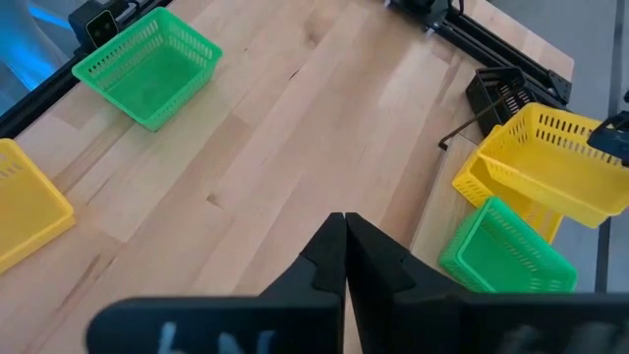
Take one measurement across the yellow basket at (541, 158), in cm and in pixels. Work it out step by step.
True span ≈ 13.0 cm
Edge pixels: (540, 203), (583, 117)
Apparent span = √((583 - 540)² + (203 - 117)²) = 96 px
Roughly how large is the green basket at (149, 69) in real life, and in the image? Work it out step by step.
True span ≈ 15.3 cm
Edge pixels: (116, 106), (180, 20)
Apparent span = √((180 - 116)² + (106 - 20)²) = 107 px
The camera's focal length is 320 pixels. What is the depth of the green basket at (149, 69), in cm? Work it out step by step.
Distance from the camera = focal length × true span / apparent span = 320 × 15.3 / 107 = 45.8 cm
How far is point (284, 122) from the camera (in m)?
0.505
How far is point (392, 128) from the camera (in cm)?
55.7
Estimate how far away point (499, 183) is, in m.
0.510
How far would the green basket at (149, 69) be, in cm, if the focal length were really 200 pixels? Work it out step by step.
Distance from the camera = focal length × true span / apparent span = 200 × 15.3 / 107 = 28.6 cm
